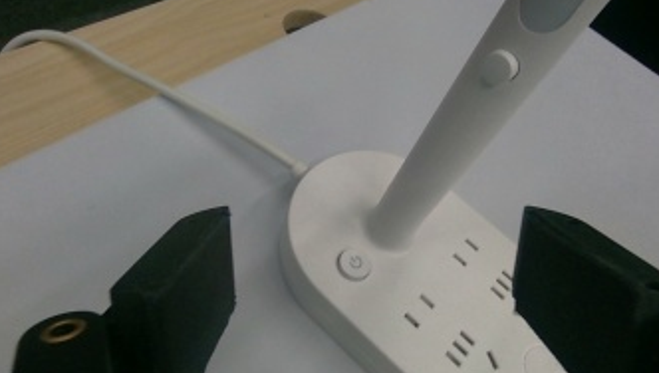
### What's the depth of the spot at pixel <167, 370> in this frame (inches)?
I'd estimate 2.7 in.

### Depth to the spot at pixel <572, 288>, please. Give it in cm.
Roughly 8.1 cm from the viewpoint.

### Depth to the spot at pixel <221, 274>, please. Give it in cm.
9.1 cm.

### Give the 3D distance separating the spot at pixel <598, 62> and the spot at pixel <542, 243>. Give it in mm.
Straight line: 406 mm.

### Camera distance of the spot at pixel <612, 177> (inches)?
That's 12.8 in.

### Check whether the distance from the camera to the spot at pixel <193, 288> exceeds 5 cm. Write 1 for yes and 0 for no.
1

